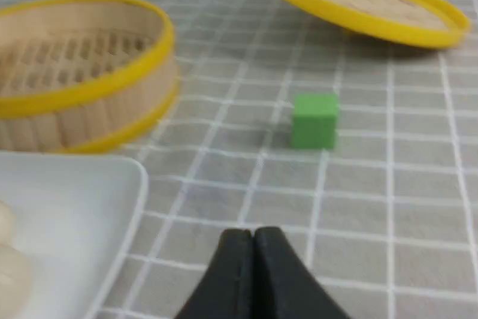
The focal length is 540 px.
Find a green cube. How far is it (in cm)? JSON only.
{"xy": [315, 107], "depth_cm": 42.7}
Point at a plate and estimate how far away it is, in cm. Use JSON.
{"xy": [381, 8], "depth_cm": 60.1}
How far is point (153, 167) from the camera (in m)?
0.43
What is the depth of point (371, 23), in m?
0.53
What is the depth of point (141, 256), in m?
0.35
